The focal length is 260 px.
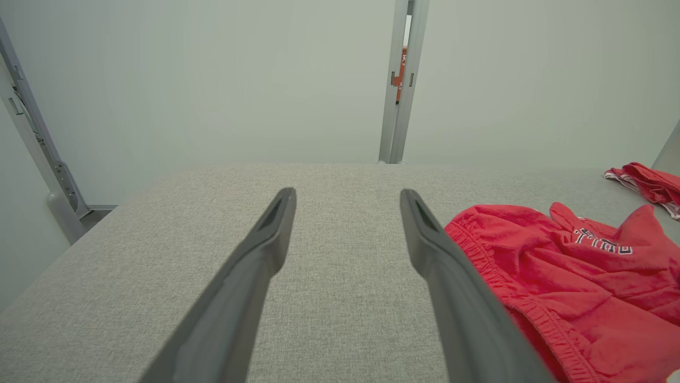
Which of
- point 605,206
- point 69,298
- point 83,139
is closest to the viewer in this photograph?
point 69,298

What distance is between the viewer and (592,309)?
7.46 inches

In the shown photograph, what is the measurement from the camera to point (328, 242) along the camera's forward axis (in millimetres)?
288

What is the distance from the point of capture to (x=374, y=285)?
24.2cm

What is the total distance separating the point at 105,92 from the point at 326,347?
0.861m

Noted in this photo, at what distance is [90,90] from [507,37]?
1112 mm

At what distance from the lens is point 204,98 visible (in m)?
0.696

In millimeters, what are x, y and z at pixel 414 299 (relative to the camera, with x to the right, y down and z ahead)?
(67, 105, 231)

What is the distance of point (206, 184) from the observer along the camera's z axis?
405mm

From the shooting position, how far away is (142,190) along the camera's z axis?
412 mm

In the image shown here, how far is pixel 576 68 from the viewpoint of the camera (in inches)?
27.62

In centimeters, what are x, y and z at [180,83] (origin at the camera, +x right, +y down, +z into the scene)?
(-41.9, -26.2, 67.4)

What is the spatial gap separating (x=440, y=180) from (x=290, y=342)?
33.5cm

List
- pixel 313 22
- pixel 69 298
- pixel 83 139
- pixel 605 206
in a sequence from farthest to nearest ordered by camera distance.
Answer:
pixel 83 139 → pixel 313 22 → pixel 605 206 → pixel 69 298

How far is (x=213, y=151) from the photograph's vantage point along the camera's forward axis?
0.769m

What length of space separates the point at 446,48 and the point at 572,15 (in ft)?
1.113

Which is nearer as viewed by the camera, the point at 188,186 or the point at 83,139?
the point at 188,186

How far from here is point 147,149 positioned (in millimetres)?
751

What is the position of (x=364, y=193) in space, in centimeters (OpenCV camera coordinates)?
(3.6, 1.5, 38.0)

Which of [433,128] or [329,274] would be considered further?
[433,128]

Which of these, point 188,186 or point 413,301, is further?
point 188,186

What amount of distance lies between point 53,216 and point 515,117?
1249 millimetres

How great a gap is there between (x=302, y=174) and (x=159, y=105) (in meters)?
0.544
